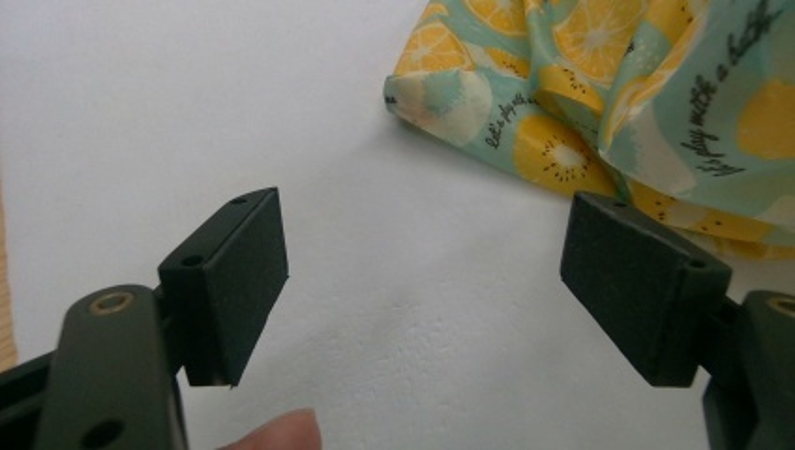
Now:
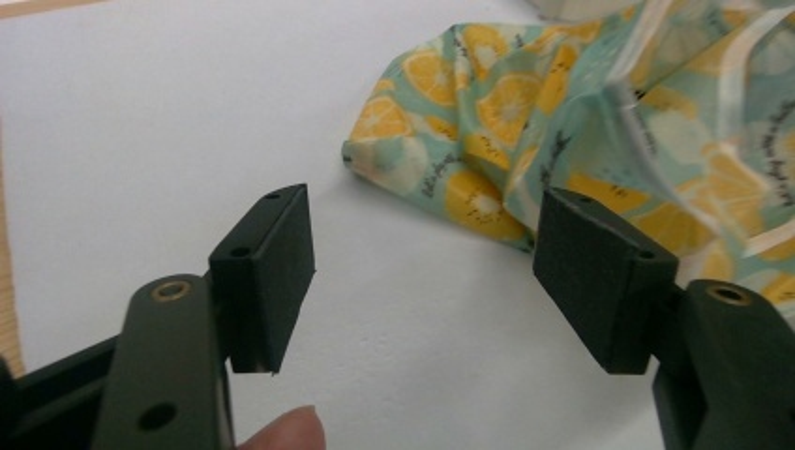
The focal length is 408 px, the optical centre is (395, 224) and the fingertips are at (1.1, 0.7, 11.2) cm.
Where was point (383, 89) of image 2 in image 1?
[434, 14]
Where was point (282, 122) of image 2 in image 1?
[311, 59]
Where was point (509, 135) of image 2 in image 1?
[596, 69]
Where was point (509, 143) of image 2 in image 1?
[597, 78]
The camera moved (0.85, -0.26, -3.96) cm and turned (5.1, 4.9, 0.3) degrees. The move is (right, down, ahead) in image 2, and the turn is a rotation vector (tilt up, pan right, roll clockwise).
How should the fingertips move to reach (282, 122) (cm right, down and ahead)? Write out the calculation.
In image 1: (311, 59)
Lens distortion: small
Without the rotation = (311, 59) rotated by (-5.1, -4.9, -0.3) degrees = (276, 97)
Parallax in y = 97 - 122 = -25 px
Pixels from centre = 97 - 224 = -127 px
Depth = (focal length * move down - pixels from centre * move ahead) / parallax = (408 * (-0.26) - (-127) * (-3.96)) / (-25) = (-106.08 - 502.92) / (-25) = -609 / (-25) = 24.4 cm
Right of the camera = (x - centre x) * depth / focal length = (282 - 395) * 24.4 / 408 = -6.8 cm
Down from the camera = (y - centre y) * depth / focal length = (122 - 224) * 24.4 / 408 = -6.1 cm
Offset = (right, down, depth) - fingertips = (-6.8, -6.1, 24.4) - (1.1, 0.7, 11.2) = (-7.9, -6.8, 13.2) cm
Between the fingers? no
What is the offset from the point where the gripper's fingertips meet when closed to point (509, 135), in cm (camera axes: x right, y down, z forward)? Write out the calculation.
In image 1: (596, 69)
Lens distortion: small
Without the rotation = (596, 69) rotated by (-5.1, -4.9, -0.3) degrees = (549, 113)
Parallax in x = 549 - 509 = 40 px
Pixels from centre = 549 - 395 = 154 px
Depth = (focal length * move right - pixels from centre * move ahead) / parallax = (408 * 0.85 - 154 * (-3.96)) / 40 = (346.8 - (-609.84)) / 40 = 956.64 / 40 = 23.9 cm
Right of the camera = (x - centre x) * depth / focal length = (509 - 395) * 23.9 / 408 = 6.7 cm
Down from the camera = (y - centre y) * depth / focal length = (135 - 224) * 23.9 / 408 = -5.2 cm
Offset = (right, down, depth) - fingertips = (6.7, -5.2, 23.9) - (1.1, 0.7, 11.2) = (5.6, -5.9, 12.7) cm
Between the fingers? no
